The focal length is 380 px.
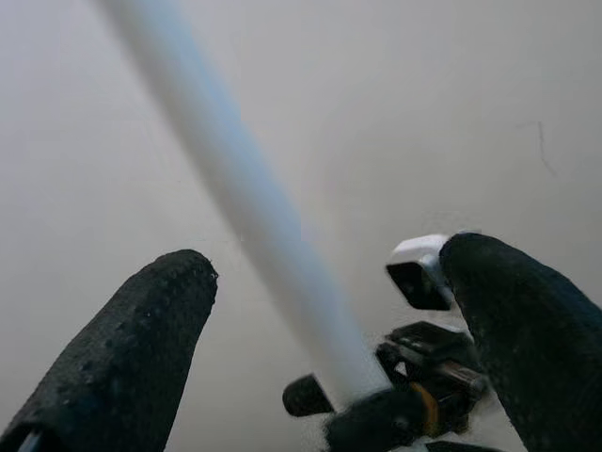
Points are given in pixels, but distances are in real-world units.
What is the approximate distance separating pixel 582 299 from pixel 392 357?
0.209 m

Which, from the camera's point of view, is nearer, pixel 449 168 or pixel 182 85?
pixel 182 85

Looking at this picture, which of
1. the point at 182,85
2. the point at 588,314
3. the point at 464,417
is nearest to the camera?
the point at 588,314

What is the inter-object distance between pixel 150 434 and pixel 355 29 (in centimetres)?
48.9

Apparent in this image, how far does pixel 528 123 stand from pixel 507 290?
19.06 inches

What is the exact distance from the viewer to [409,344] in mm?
255

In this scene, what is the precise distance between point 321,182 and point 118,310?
1.459 ft

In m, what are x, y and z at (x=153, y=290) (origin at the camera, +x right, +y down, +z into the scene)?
(-0.030, 0.013, 0.076)

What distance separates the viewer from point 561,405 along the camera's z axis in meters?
0.063

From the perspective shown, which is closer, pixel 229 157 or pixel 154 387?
pixel 154 387

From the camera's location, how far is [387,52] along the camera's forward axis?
0.465 m

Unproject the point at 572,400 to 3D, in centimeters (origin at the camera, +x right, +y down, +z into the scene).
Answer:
(4.3, 2.8, 6.1)

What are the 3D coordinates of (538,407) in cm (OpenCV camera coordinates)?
(4.1, 3.2, 6.7)

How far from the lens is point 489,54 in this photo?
1.511 ft

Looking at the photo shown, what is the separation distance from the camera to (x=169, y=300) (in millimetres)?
77

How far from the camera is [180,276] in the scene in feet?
0.276

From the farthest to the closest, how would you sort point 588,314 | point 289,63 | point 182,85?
point 289,63 → point 182,85 → point 588,314

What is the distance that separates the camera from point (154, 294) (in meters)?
0.075

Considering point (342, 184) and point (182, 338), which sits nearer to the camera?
point (182, 338)

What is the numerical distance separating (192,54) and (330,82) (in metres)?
0.340

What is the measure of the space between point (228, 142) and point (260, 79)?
35.0cm

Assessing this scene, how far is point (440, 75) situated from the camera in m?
0.468

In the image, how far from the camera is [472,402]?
0.208 metres
